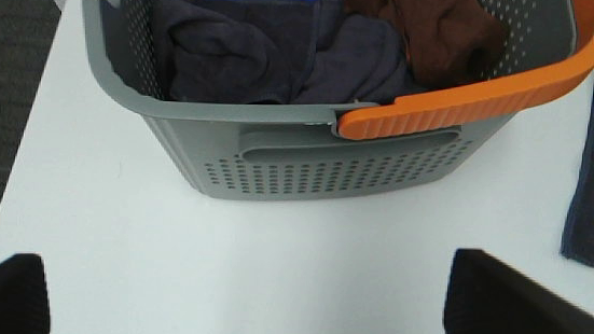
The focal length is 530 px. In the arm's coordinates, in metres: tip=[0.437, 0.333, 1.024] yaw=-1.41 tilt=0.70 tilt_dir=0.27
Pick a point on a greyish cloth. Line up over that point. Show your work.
Greyish cloth: pixel (260, 49)
Going straight down, the gripper lands at: (271, 320)
Error right in the image ≈ -0.007 m
Error up in the image ≈ 0.194 m
Image right, in the arm's axes = (cos(yaw), sin(yaw)) = (cos(-1.41), sin(-1.41)) = (0.160, -0.987)
Image up, in the arm's axes = (-sin(yaw), cos(yaw)) = (0.987, 0.160)
Move = error right · image right + error up · image up = -0.007 · (0.160, -0.987) + 0.194 · (0.987, 0.160) = (0.190, 0.038) m
Target = tip + move = (0.437, 0.333) + (0.190, 0.038) = (0.627, 0.371) m
Length of the move = √(0.190² + 0.038²) = 0.194 m
Lined up before the move (within 0.02 m)? 0.194 ≥ 0.02, so no
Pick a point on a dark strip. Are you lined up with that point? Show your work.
Dark strip: pixel (581, 198)
Going straight down, the gripper lands at: (271, 320)
Error right in the image ≈ 0.238 m
Error up in the image ≈ 0.093 m
Image right, in the arm's axes = (cos(yaw), sin(yaw)) = (cos(-1.41), sin(-1.41)) = (0.160, -0.987)
Image up, in the arm's axes = (-sin(yaw), cos(yaw)) = (0.987, 0.160)
Move = error right · image right + error up · image up = 0.238 · (0.160, -0.987) + 0.093 · (0.987, 0.160) = (0.130, -0.220) m
Target = tip + move = (0.437, 0.333) + (0.130, -0.220) = (0.567, 0.113) m
Length of the move = √(0.130² + (-0.220)²) = 0.256 m
Lined up (within 0.02 m)? 0.256 ≥ 0.02, so no
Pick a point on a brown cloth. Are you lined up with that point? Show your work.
Brown cloth: pixel (439, 5)
Going straight down, the gripper lands at: (271, 320)
Error right in the image ≈ 0.126 m
Error up in the image ≈ 0.224 m
Image right, in the arm's axes = (cos(yaw), sin(yaw)) = (cos(-1.41), sin(-1.41)) = (0.160, -0.987)
Image up, in the arm's axes = (-sin(yaw), cos(yaw)) = (0.987, 0.160)
Move = error right · image right + error up · image up = 0.126 · (0.160, -0.987) + 0.224 · (0.987, 0.160) = (0.241, -0.089) m
Target = tip + move = (0.437, 0.333) + (0.241, -0.089) = (0.678, 0.244) m
Length of the move = √(0.241² + (-0.089)²) = 0.257 m
Lined up (within 0.02 m)? 0.257 ≥ 0.02, so no
